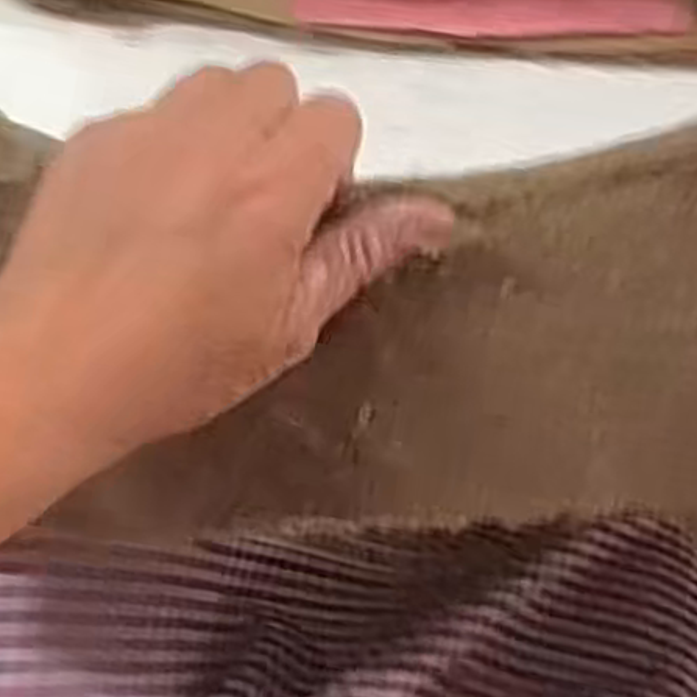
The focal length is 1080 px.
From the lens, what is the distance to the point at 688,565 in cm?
60.1

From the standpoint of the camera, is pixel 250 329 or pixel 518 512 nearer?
pixel 250 329

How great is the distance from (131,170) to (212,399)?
6.6cm

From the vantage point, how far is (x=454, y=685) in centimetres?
56.4

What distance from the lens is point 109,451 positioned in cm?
28.4

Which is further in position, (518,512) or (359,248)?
(518,512)

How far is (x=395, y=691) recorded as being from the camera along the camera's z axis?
49.7 centimetres

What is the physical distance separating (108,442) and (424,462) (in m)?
0.112

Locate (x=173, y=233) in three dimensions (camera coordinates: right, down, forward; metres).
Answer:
(-0.046, -0.030, 0.277)

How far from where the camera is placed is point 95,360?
0.887 feet

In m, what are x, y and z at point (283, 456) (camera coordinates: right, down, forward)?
(-0.021, 0.034, 0.339)

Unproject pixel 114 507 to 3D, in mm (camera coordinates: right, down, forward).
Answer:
(-73, 50, 331)

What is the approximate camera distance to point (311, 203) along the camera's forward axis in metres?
0.288

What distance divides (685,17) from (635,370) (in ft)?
0.446

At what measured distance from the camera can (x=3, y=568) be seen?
40.8 cm

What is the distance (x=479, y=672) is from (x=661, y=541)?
0.122m

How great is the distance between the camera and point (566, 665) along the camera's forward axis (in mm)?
556

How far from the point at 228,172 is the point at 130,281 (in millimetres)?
38

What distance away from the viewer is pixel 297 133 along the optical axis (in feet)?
0.965

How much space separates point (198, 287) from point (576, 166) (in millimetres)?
124

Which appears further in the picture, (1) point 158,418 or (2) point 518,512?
(2) point 518,512
